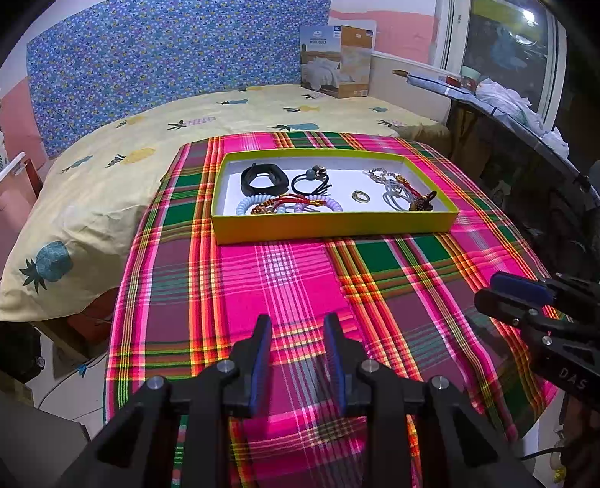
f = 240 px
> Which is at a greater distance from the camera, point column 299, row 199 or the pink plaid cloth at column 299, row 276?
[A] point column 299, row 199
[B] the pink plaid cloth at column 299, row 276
[A] point column 299, row 199
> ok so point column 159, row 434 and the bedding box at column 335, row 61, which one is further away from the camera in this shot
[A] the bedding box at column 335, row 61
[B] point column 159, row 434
[A] the bedding box at column 335, row 61
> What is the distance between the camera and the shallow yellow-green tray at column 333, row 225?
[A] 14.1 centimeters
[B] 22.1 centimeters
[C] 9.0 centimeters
[B] 22.1 centimeters
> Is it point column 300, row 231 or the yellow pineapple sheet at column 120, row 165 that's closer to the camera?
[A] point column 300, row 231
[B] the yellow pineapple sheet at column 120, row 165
[A] point column 300, row 231
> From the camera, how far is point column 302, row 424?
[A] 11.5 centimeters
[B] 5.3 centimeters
[A] 11.5 centimeters
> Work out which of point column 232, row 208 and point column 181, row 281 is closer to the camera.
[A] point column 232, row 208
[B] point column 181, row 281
[B] point column 181, row 281
